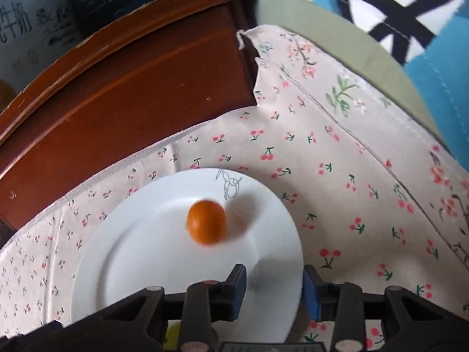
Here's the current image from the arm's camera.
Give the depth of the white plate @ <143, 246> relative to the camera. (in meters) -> around 0.208 m
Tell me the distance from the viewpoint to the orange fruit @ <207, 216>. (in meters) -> around 0.181 m
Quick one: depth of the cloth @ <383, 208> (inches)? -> around 6.4 in
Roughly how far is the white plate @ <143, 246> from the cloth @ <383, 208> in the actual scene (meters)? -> around 0.196 m
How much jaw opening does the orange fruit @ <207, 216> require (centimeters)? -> around 2.9 cm
